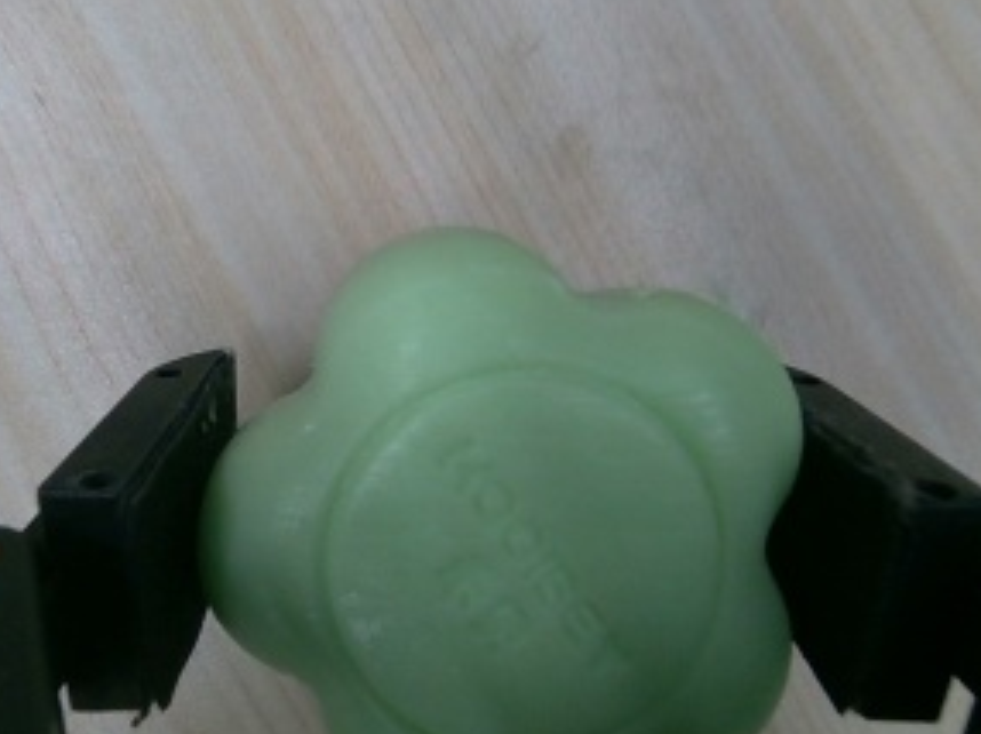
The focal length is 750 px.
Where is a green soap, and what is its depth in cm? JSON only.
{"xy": [488, 509], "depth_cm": 6.5}
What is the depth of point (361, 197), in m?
0.112
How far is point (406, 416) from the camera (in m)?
0.066
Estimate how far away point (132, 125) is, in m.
0.111
